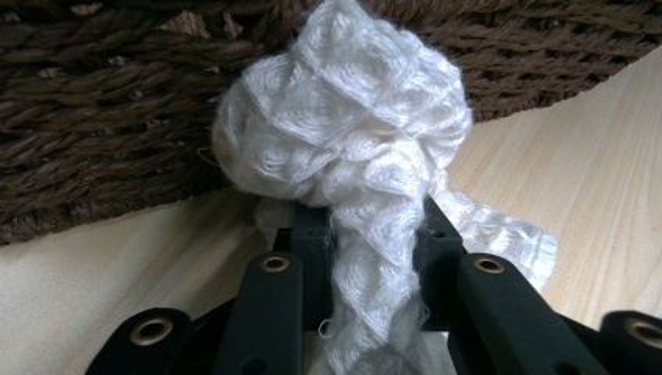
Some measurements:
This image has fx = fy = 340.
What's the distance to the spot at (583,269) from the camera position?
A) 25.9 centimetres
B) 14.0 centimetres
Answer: B)
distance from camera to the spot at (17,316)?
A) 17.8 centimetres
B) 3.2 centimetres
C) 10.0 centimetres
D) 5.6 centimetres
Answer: C)
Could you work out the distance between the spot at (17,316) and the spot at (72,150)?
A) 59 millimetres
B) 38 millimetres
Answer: A)
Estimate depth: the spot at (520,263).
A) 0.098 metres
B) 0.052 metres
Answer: A)
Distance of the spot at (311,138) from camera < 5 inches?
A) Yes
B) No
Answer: A)
